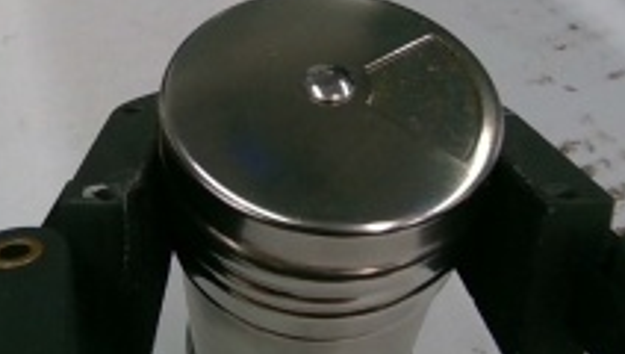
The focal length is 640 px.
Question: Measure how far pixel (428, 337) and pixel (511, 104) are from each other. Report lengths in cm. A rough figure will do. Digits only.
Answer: 11

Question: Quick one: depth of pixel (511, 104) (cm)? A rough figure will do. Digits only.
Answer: 26

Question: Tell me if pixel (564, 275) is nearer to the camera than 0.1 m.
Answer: Yes

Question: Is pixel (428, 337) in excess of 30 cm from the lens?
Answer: No

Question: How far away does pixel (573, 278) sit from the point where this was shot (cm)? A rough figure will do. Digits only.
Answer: 8

